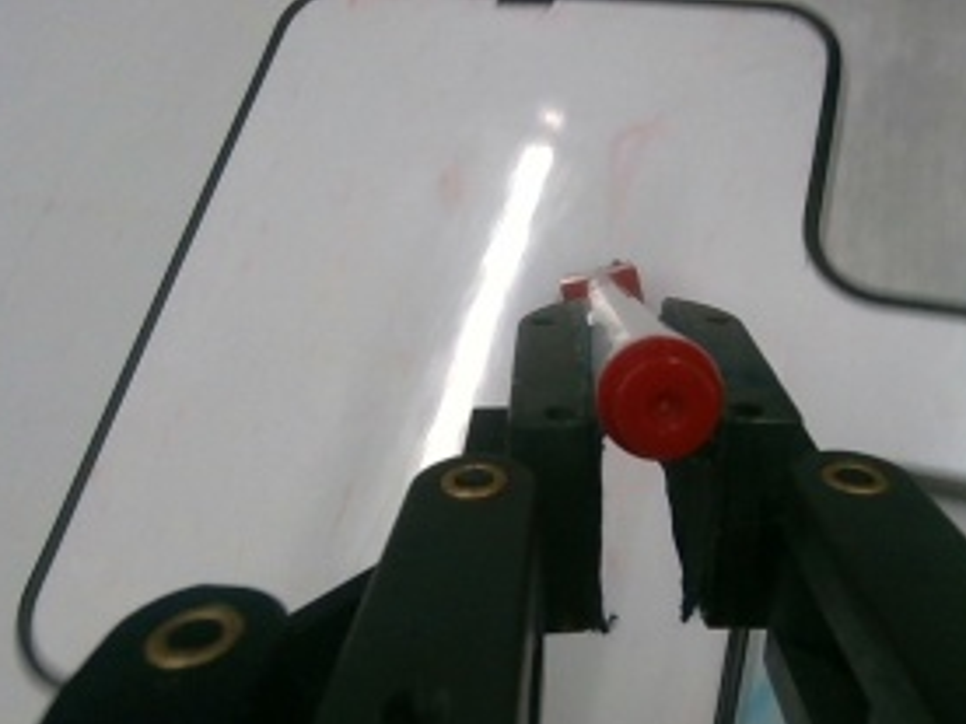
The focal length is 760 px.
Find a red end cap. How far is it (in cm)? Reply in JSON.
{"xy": [659, 389], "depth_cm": 8.2}
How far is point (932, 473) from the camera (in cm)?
15.5
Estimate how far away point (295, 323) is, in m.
0.188
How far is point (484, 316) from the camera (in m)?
0.181
